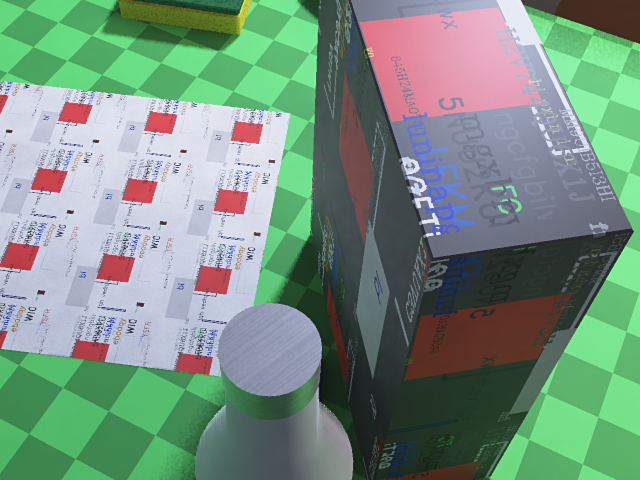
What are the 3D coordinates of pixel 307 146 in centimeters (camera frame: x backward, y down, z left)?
(-59.2, -6.5, 0.9)

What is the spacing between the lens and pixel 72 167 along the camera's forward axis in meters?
0.575

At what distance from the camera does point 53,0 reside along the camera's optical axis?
2.198 ft

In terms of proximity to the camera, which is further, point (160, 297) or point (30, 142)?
point (30, 142)

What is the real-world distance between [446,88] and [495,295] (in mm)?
76

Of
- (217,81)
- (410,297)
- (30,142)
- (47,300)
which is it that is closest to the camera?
(410,297)

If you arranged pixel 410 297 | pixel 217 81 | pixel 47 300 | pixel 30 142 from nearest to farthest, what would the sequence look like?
1. pixel 410 297
2. pixel 47 300
3. pixel 30 142
4. pixel 217 81

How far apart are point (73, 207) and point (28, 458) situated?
0.170m

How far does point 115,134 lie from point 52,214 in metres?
0.077

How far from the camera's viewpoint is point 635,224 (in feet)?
1.846

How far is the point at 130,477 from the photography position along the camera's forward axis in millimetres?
456

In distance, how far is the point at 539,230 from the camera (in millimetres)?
269

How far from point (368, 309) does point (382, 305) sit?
3.3 centimetres

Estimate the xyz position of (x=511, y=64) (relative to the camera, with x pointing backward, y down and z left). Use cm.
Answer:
(-31.1, -6.4, -7.0)

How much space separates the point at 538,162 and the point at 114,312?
310 millimetres

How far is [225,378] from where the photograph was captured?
24.3 cm

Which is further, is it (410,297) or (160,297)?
(160,297)

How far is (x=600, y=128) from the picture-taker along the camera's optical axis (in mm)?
611

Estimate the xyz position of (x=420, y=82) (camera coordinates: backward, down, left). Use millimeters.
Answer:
(-304, -57, -36)

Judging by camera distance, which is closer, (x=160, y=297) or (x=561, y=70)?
(x=160, y=297)

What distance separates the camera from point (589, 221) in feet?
0.890

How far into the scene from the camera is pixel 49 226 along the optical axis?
21.52 inches

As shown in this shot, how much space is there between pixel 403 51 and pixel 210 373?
0.820ft
